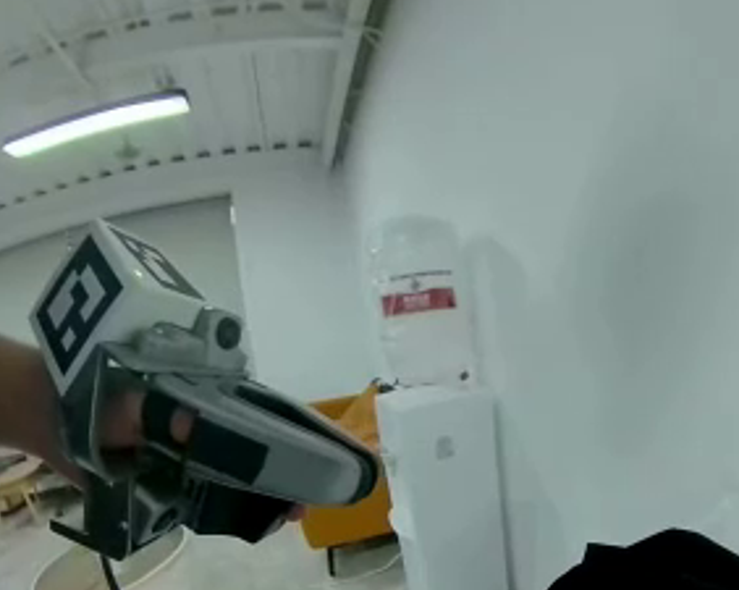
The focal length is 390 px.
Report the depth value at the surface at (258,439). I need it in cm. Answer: 16.2 cm.
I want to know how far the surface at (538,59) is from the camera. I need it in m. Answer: 0.774 m.
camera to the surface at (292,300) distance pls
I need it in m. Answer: 3.709 m.
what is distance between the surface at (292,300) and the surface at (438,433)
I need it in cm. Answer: 288.6 cm.
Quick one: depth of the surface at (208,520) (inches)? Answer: 7.9 in.
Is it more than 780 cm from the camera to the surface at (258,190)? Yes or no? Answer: No.
